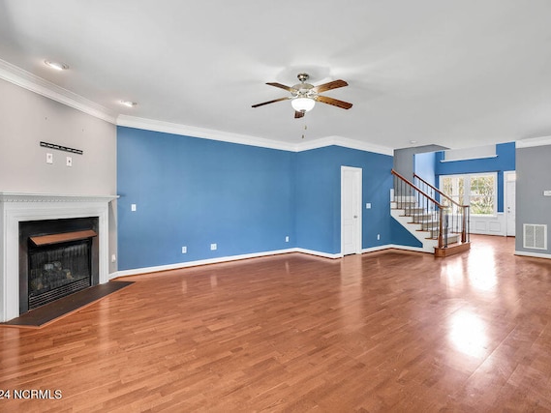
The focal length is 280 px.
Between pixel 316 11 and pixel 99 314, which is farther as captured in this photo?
pixel 99 314

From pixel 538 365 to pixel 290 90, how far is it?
3.31 m

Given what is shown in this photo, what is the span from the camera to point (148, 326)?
2.99 metres

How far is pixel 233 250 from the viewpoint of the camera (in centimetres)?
612

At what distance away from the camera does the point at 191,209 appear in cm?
555

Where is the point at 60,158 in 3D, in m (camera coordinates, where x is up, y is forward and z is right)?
(0.65, 3.85, -2.86)

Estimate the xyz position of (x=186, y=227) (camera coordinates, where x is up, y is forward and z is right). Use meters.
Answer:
(-0.41, 5.50, -1.71)

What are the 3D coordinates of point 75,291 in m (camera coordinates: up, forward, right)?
(-1.19, 4.02, -2.79)

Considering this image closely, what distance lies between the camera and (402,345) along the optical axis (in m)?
2.52

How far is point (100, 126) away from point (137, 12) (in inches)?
114

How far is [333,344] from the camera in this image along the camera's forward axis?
255cm

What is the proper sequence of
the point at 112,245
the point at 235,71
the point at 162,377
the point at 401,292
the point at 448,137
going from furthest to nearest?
the point at 448,137
the point at 112,245
the point at 401,292
the point at 235,71
the point at 162,377

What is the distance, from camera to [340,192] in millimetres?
6373

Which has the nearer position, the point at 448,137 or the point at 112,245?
the point at 112,245

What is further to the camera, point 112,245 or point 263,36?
point 112,245

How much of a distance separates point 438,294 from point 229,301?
287 centimetres

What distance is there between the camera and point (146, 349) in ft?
8.26

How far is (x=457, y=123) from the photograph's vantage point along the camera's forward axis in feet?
16.9

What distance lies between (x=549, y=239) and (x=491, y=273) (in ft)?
8.18

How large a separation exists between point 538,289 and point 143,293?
18.7ft

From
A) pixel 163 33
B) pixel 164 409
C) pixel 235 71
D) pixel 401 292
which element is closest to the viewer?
pixel 164 409

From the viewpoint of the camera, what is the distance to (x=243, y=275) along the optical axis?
16.3ft

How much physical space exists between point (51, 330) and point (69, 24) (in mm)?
2859
